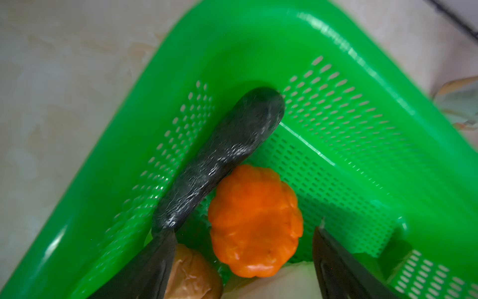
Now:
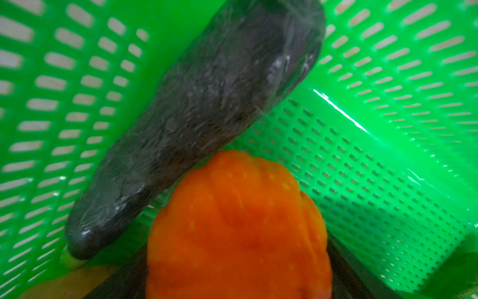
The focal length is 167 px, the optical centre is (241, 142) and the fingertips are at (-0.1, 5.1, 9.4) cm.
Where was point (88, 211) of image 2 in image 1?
[171, 202]
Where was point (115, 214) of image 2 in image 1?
[187, 202]
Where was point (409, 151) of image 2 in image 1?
[352, 172]
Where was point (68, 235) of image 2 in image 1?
[156, 220]
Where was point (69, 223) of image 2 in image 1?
[157, 212]
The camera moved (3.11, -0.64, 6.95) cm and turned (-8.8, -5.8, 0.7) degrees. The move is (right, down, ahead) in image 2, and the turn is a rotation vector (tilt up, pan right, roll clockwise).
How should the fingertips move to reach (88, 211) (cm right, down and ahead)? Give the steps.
In image 1: (171, 202)
Lens distortion: small
With the camera's turn undone = (171, 202) rotated by (8.8, 5.8, -0.7) degrees = (193, 173)
Parallax in x = 193 − 88 = 105 px
Pixels from centre = 193 − 241 = -48 px
Depth = (focal length × move right − pixels from centre × move ahead) / parallax = (167 × 3.11 − (-48) × 6.95) / 105 = (519.37 − (-333.6)) / 105 = 852.97 / 105 = 8.1 cm
Right of the camera ≈ -7.5 cm
Down from the camera ≈ 3.2 cm
Offset = (right, down, depth) − fingertips = (-7.5, 3.2, 8.1) − (-0.1, 5.1, 9.4) = (-7.4, -1.9, -1.3) cm
Between the fingers? no
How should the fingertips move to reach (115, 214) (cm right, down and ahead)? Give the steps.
In image 1: (187, 202)
Lens distortion: small
With the camera's turn undone = (187, 202) rotated by (8.8, 5.8, -0.7) degrees = (207, 174)
Parallax in x = 207 − 115 = 92 px
Pixels from centre = 207 − 241 = -34 px
Depth = (focal length × move right − pixels from centre × move ahead) / parallax = (167 × 3.11 − (-34) × 6.95) / 92 = (519.37 − (-236.3)) / 92 = 755.67 / 92 = 8.2 cm
Right of the camera ≈ -6.2 cm
Down from the camera ≈ 3.3 cm
Offset = (right, down, depth) − fingertips = (-6.2, 3.3, 8.2) − (-0.1, 5.1, 9.4) = (-6.1, -1.8, -1.2) cm
Between the fingers? no
